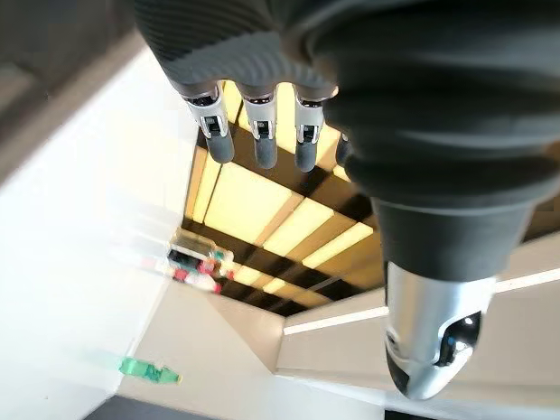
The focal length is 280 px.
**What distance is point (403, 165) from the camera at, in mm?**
About 65 mm

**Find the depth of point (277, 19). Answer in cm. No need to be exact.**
About 6 cm

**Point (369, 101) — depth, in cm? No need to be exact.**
About 6 cm

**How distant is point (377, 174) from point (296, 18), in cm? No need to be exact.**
About 4 cm

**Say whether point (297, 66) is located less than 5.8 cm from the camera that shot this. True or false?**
False

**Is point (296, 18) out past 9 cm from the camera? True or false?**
False

